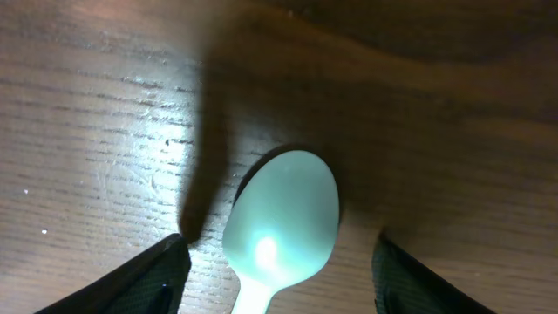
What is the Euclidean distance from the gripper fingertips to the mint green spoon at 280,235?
Approximately 1.7 cm.
